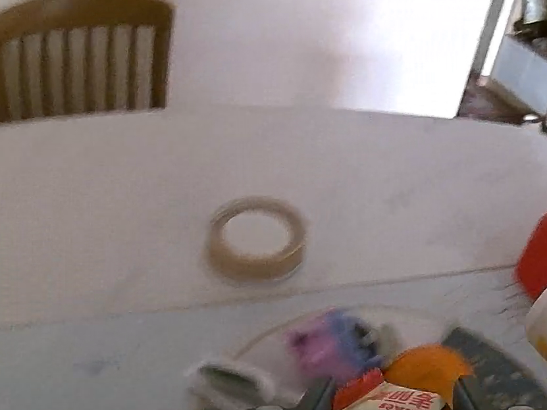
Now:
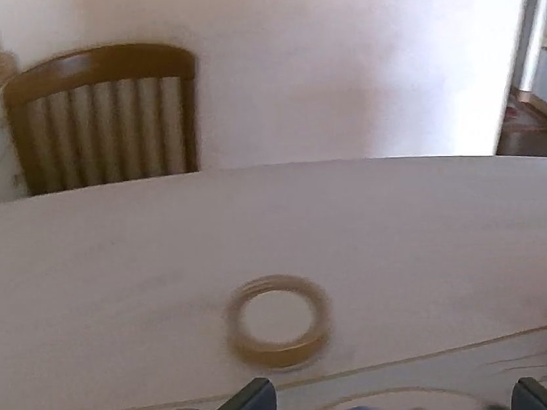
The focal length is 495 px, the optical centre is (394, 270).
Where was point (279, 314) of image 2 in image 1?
[259, 232]
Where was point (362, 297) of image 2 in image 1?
[336, 225]
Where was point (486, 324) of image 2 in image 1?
[451, 258]
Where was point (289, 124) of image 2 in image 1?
[256, 83]
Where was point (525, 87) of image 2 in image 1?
[485, 72]
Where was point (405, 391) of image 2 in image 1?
[377, 309]
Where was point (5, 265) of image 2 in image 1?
out of view
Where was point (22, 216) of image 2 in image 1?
[3, 139]
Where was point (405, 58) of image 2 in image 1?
[375, 28]
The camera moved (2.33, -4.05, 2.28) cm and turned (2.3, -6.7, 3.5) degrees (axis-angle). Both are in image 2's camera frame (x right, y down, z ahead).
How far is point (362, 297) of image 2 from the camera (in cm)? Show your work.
In image 1: (336, 225)
Lens distortion: small
Corrected for the turn = (336, 225) rotated by (-2.3, 6.7, -3.5) degrees = (392, 247)
Parallax in y = 247 − 297 = -50 px
Pixels from centre = 247 − 270 = -23 px
Depth = (focal length × move down − pixels from centre × move ahead) / parallax = (495 × (-4.05) − (-23) × 2.28) / (-50) = (-2004.75 − (-52.44)) / (-50) = -1952.31 / (-50) = 39.0 cm
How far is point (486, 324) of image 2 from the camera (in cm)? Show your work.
In image 1: (451, 258)
Lens distortion: small
Corrected for the turn = (451, 258) rotated by (-2.3, 6.7, -3.5) degrees = (510, 273)
Parallax in y = 273 − 324 = -51 px
Pixels from centre = 273 − 270 = 3 px
Depth = (focal length × move down − pixels from centre × move ahead) / parallax = (495 × (-4.05) − 3 × 2.28) / (-51) = (-2004.75 − 6.84) / (-51) = -2011.59 / (-51) = 39.4 cm
